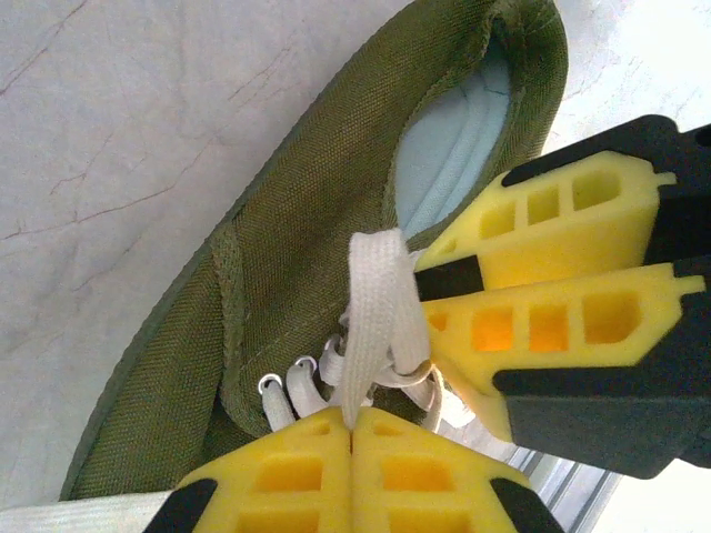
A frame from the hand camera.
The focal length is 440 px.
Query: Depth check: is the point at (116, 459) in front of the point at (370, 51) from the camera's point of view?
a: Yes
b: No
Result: a
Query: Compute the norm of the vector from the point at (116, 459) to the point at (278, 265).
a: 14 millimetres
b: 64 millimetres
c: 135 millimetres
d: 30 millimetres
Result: b
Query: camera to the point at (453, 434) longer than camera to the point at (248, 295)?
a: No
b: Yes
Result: b
